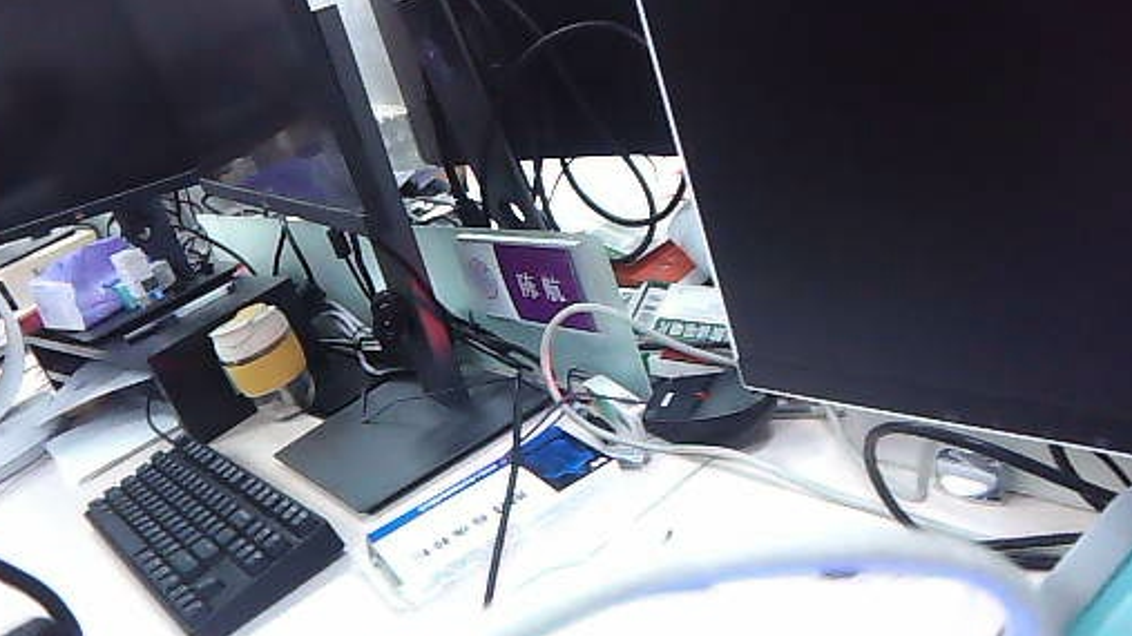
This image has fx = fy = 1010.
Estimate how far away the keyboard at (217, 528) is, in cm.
83.1
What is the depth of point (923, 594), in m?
0.565
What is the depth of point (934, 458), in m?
0.643
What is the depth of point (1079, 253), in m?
0.319
